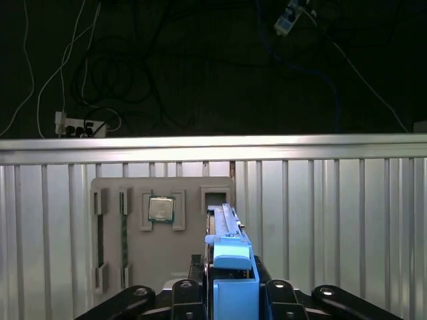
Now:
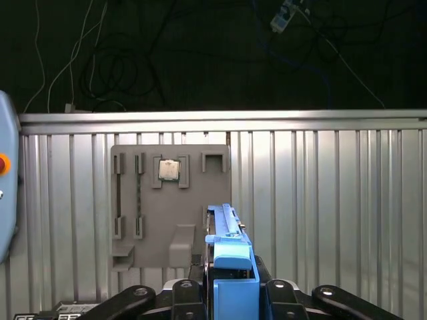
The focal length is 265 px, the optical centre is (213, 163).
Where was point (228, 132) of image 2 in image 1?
[232, 161]
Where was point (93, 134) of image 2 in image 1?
[70, 164]
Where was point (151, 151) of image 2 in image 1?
[140, 186]
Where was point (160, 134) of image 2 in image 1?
[151, 164]
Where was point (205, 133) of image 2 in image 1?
[205, 163]
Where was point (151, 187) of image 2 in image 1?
[139, 229]
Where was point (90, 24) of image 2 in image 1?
[82, 26]
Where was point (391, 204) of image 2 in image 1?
out of view
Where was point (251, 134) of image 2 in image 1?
[260, 164]
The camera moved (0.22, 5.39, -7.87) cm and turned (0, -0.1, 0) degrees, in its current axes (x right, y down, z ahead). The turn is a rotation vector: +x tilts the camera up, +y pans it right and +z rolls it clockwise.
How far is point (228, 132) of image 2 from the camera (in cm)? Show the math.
In image 1: (232, 161)
Lens distortion: small
Corrected for the turn = (232, 161) rotated by (0, 0.1, 0) degrees = (232, 161)
Parallax in y = 161 − 132 = 29 px
Pixels from centre = 161 − 163 = -2 px
Depth = (focal length × move down − pixels from centre × move ahead) ÷ parallax = (265 × 5.39 − (-2) × (-7.87)) ÷ 29 = (1428.35 − 15.74) ÷ 29 = 1412.61 ÷ 29 = 48.7 cm
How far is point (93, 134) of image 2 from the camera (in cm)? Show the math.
In image 1: (70, 164)
Lens distortion: small
Corrected for the turn = (70, 164) rotated by (0, 0.1, 0) degrees = (71, 164)
Parallax in y = 164 − 134 = 30 px
Pixels from centre = 164 − 163 = 1 px
Depth = (focal length × move down − pixels from centre × move ahead) ÷ parallax = (265 × 5.39 − 1 × (-7.87)) ÷ 30 = (1428.35 − (-7.87)) ÷ 30 = 1436.22 ÷ 30 = 47.9 cm
